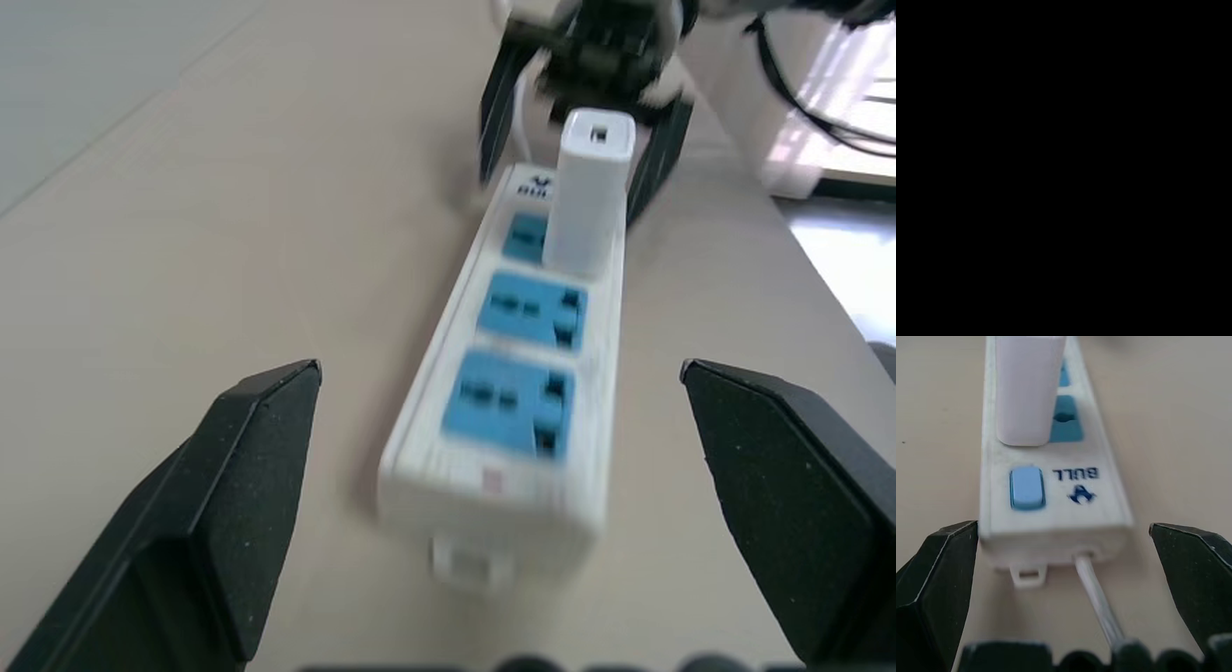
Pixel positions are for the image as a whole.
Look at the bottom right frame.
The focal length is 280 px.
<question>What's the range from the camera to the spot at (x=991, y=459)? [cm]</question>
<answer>11.3 cm.</answer>
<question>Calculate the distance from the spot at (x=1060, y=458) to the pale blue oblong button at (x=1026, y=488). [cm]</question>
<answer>2.2 cm.</answer>
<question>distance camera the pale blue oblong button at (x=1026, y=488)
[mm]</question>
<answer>104 mm.</answer>
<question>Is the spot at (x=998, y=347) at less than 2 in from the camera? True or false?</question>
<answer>False.</answer>
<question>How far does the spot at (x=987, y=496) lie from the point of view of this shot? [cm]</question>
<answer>10.3 cm.</answer>
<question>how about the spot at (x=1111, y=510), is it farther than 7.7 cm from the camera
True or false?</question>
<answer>True.</answer>
